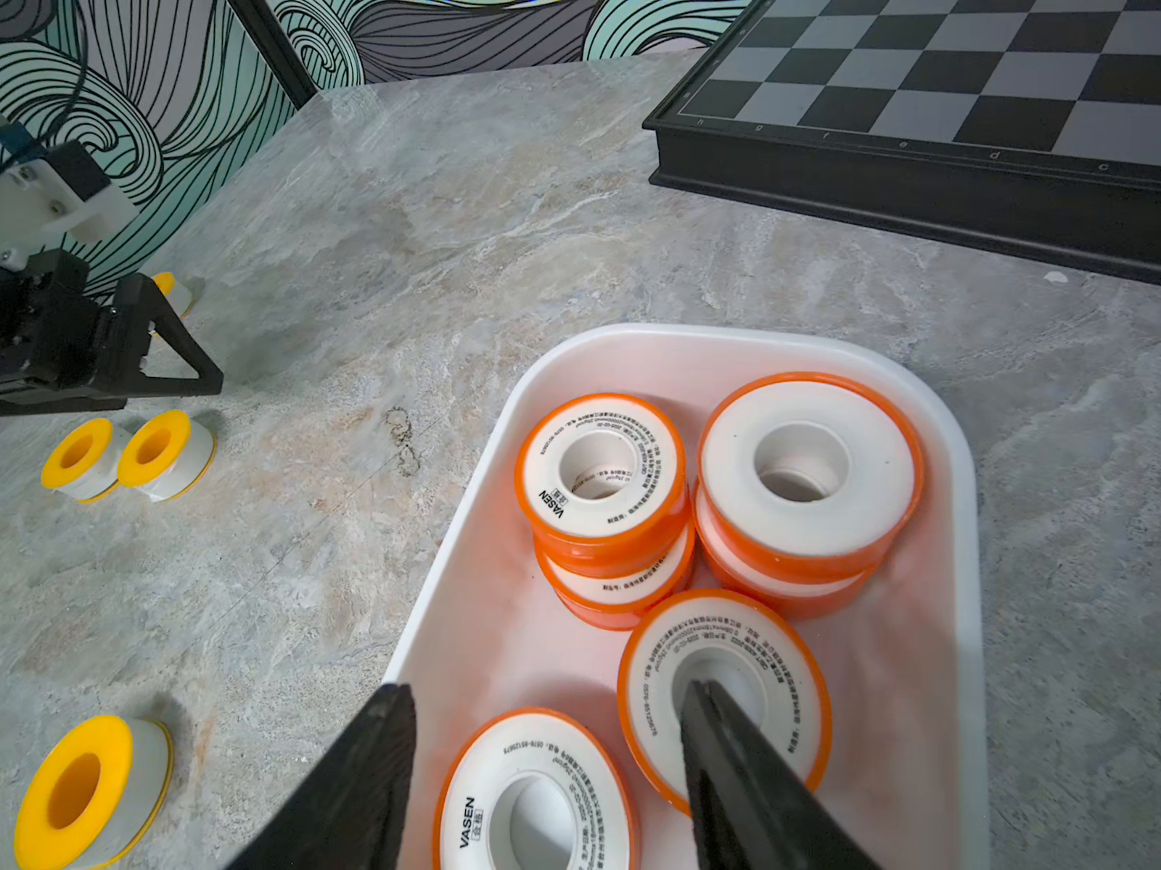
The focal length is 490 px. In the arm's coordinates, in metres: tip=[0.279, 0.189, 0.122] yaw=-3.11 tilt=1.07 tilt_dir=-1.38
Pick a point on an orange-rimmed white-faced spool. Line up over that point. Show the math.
Orange-rimmed white-faced spool: pixel (535, 805)
Going straight down, the gripper lands at: (618, 739)
Gap right in the picture ≈ -0.036 m
Gap up in the picture ≈ -0.019 m
Picture right, in the arm's axes = (cos(yaw), sin(yaw)) = (cos(-3.11), sin(-3.11)) = (-1.000, -0.032)
Picture up, in the arm's axes = (-sin(yaw), cos(yaw)) = (0.032, -1.000)
Move = gap right · picture right + gap up · picture up = -0.036 · (-1.000, -0.032) + (-0.019) · (0.032, -1.000) = (0.035, 0.020) m
Goal = tip + move = (0.279, 0.189) + (0.035, 0.020) = (0.314, 0.209) m
Length of the move = √(0.035² + 0.020²) = 0.040 m
Already lined up (within 0.02 m)? 0.040 ≥ 0.02, so no
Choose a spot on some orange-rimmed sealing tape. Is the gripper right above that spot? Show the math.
Orange-rimmed sealing tape: pixel (810, 473)
Going straight down, the gripper lands at: (618, 739)
Gap right in the picture ≈ 0.082 m
Gap up in the picture ≈ 0.080 m
Picture right, in the arm's axes = (cos(yaw), sin(yaw)) = (cos(-3.11), sin(-3.11)) = (-1.000, -0.032)
Picture up, in the arm's axes = (-sin(yaw), cos(yaw)) = (0.032, -1.000)
Move = gap right · picture right + gap up · picture up = 0.082 · (-1.000, -0.032) + 0.080 · (0.032, -1.000) = (-0.079, -0.083) m
Goal = tip + move = (0.279, 0.189) + (-0.079, -0.083) = (0.200, 0.106) m
Length of the move = √((-0.079)² + (-0.083)²) = 0.115 m
Lined up (within 0.02 m)? 0.115 ≥ 0.02, so no
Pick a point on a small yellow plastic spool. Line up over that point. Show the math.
Small yellow plastic spool: pixel (99, 786)
Going straight down, the gripper lands at: (618, 739)
Gap right in the picture ≈ -0.243 m
Gap up in the picture ≈ -0.016 m
Picture right, in the arm's axes = (cos(yaw), sin(yaw)) = (cos(-3.11), sin(-3.11)) = (-1.000, -0.032)
Picture up, in the arm's axes = (-sin(yaw), cos(yaw)) = (0.032, -1.000)
Move = gap right · picture right + gap up · picture up = -0.243 · (-1.000, -0.032) + (-0.016) · (0.032, -1.000) = (0.242, 0.024) m
Goal = tip + move = (0.279, 0.189) + (0.242, 0.024) = (0.521, 0.213) m
Length of the move = √(0.242² + 0.024²) = 0.243 m
Already lined up (within 0.02 m)? 0.243 ≥ 0.02, so no
